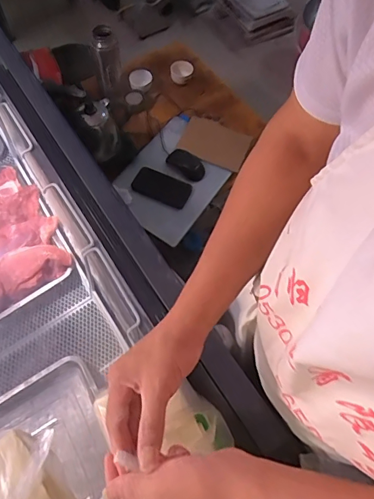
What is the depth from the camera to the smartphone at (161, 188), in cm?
113.1
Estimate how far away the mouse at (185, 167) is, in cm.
117.0
